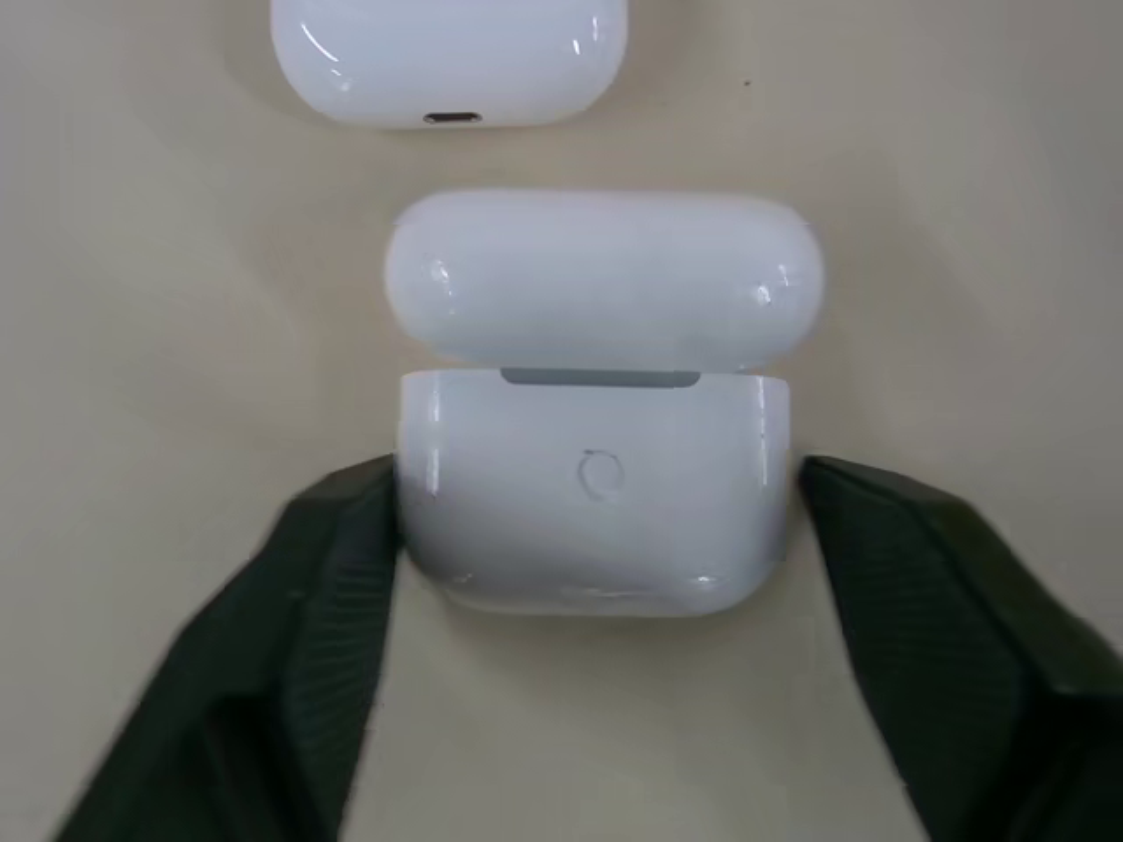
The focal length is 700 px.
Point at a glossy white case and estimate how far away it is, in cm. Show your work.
Location: (372, 62)
Endpoints: (281, 64), (620, 64)
Size in the image = 620 - 281 = 339 px
Actual size ≈ 4.7 cm
Distance from the camera = focal length * actual size / size in the image = 700 * 4.7 / 339 = 9.7 cm
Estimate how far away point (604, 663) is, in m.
0.09
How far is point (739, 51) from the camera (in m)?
0.10
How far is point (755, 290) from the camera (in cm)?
7.5
